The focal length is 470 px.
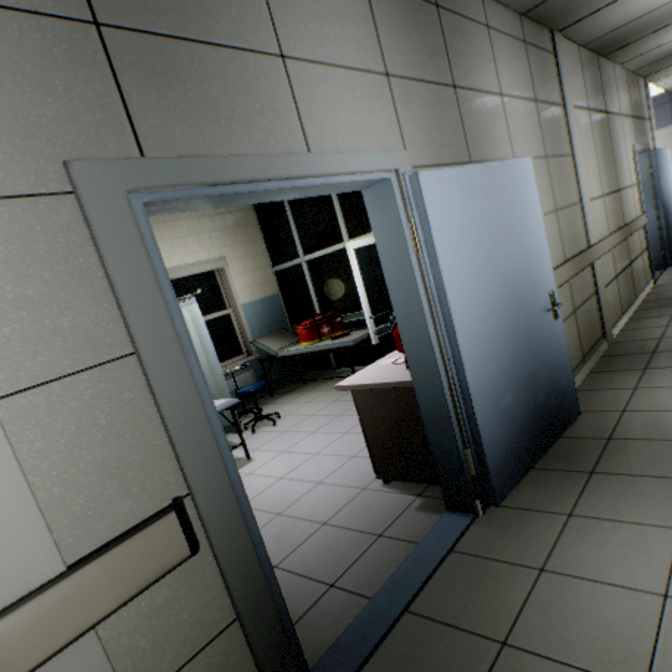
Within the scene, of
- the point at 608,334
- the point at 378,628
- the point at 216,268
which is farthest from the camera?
the point at 216,268

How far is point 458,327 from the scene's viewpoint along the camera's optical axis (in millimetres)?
2747

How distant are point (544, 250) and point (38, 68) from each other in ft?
10.8

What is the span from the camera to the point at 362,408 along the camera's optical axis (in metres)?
3.53

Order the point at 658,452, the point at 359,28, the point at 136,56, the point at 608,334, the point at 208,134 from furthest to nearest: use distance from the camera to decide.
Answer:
the point at 608,334
the point at 658,452
the point at 359,28
the point at 208,134
the point at 136,56

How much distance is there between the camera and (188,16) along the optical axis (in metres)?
1.76

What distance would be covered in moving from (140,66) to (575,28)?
522 cm

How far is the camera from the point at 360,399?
3510 mm

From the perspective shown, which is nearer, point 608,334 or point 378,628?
point 378,628

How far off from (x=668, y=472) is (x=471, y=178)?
2107mm

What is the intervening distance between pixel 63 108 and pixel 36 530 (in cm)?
118

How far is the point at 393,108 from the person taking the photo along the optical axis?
106 inches

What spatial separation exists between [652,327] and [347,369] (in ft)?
14.1

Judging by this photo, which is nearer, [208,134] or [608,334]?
[208,134]

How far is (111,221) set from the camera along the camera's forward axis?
4.62 feet

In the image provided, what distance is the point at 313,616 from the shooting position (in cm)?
236

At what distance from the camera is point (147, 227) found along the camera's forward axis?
152 cm

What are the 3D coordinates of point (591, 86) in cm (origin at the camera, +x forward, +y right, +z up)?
(613, 308, 299)

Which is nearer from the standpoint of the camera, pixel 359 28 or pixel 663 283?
pixel 359 28

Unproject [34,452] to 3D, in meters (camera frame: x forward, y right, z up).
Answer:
(1.19, -0.80, -0.31)

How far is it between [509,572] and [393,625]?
0.65 m

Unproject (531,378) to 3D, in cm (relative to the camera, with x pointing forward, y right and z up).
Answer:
(331, 135, -31)

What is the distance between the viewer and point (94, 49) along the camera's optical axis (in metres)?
1.48
